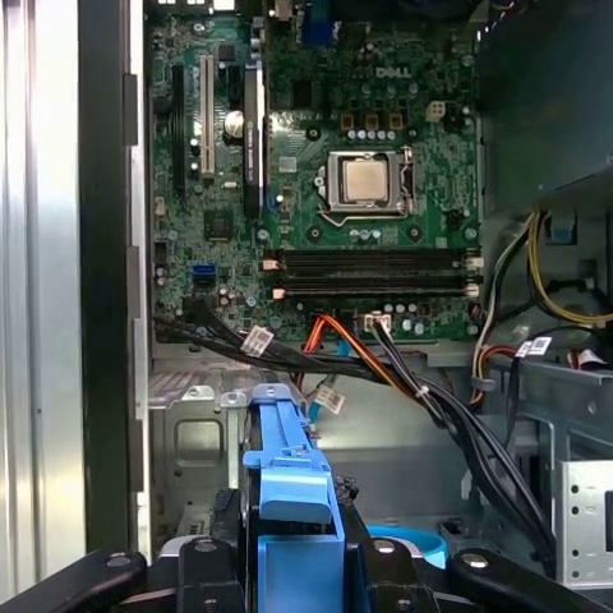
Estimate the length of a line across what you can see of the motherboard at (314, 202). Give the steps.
True size: about 20.7 cm
Opposite edges: (313, 31), (316, 313)
Size in the image = sqrt((316 - 313)^2 + (313 - 31)^2) = 282 px
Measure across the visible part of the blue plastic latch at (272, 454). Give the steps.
True size: about 2.3 cm
Opposite edges: (244, 455), (320, 453)
Size in the image = sqrt((320 - 244)^2 + (455 - 453)^2) = 76 px
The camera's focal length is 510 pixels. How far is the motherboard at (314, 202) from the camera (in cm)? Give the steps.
Distance = focal length * true size / size in the image = 510 * 20.7 / 282 = 37.4 cm
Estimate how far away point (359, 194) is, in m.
0.37
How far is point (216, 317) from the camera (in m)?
0.32
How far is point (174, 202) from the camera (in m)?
0.37
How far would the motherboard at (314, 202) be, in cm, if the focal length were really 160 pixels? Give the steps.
Distance = focal length * true size / size in the image = 160 * 20.7 / 282 = 11.7 cm
